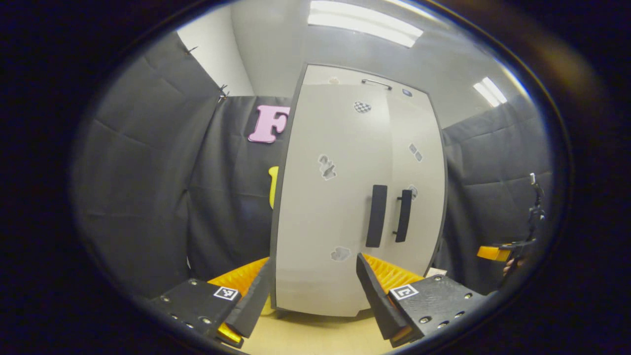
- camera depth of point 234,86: 152.8 centimetres.
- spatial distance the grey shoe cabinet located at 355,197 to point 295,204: 15.4 centimetres.
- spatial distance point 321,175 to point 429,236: 47.5 centimetres.
